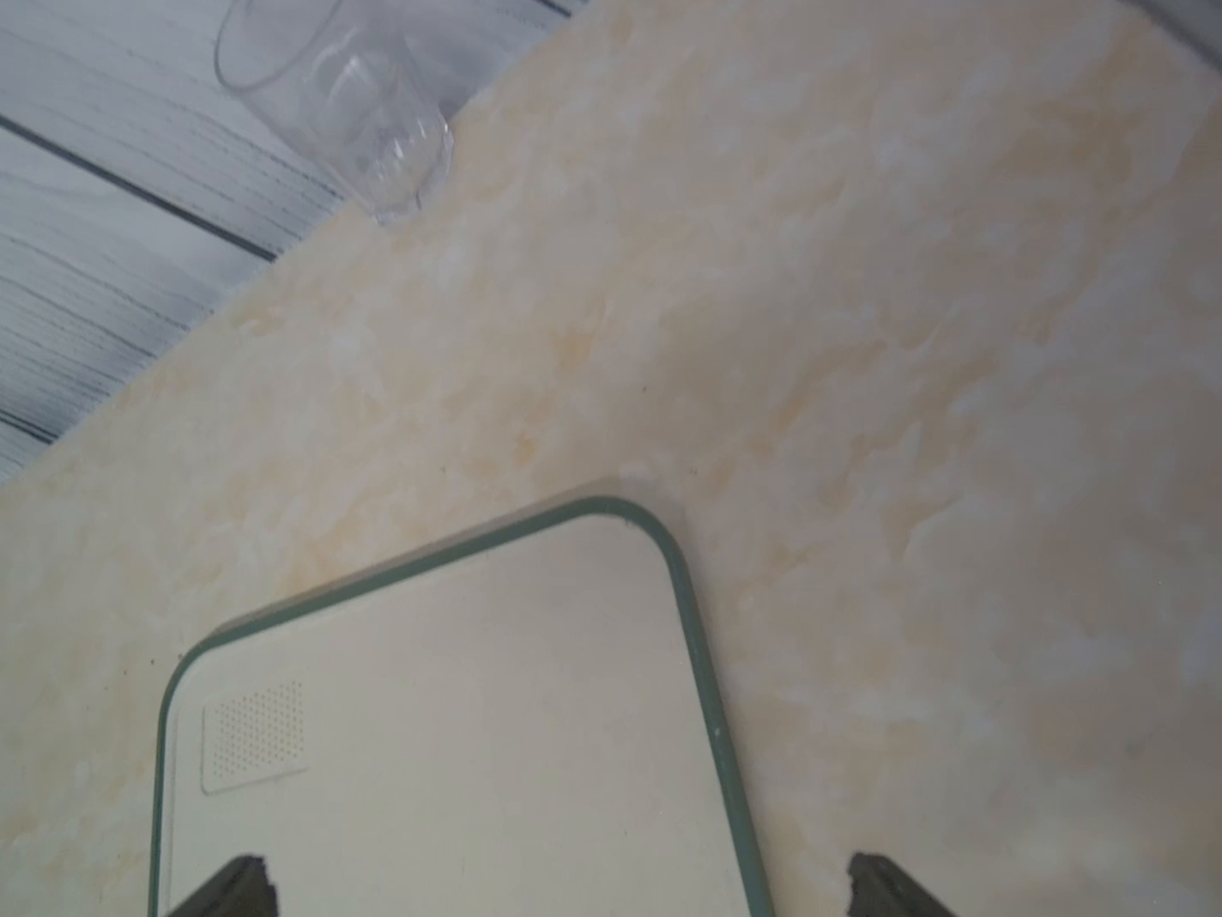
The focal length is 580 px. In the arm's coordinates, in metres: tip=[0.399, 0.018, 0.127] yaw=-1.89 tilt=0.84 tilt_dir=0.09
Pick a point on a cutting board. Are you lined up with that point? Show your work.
Cutting board: pixel (465, 749)
Where the gripper would land if it went straight down: (708, 772)
Offset right in the image ~ -0.098 m
Offset up in the image ~ 0.003 m
Image right, in the arm's axes = (cos(yaw), sin(yaw)) = (cos(-1.89), sin(-1.89)) = (-0.314, -0.949)
Image up, in the arm's axes = (-sin(yaw), cos(yaw)) = (0.949, -0.314)
Move = offset right * image right + offset up * image up = -0.098 * (-0.314, -0.949) + 0.003 * (0.949, -0.314) = (0.034, 0.092) m
New position = tip + move = (0.399, 0.018) + (0.034, 0.092) = (0.433, 0.110) m
Distance to move = sqrt(0.034**2 + 0.092**2) = 0.098 m
Lined up (within 0.02 m)? 0.098 >= 0.02, so no
